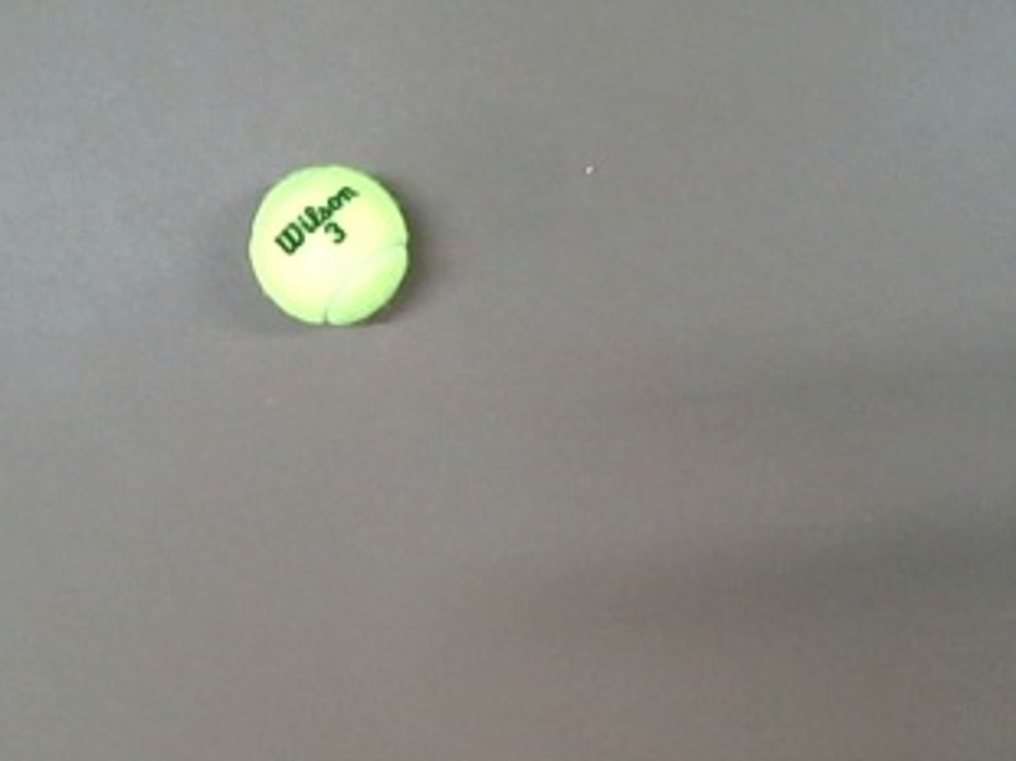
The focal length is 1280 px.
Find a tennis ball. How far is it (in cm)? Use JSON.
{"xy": [332, 227], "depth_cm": 53.3}
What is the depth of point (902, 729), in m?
0.637
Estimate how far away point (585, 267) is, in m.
0.595
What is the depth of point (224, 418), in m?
0.613
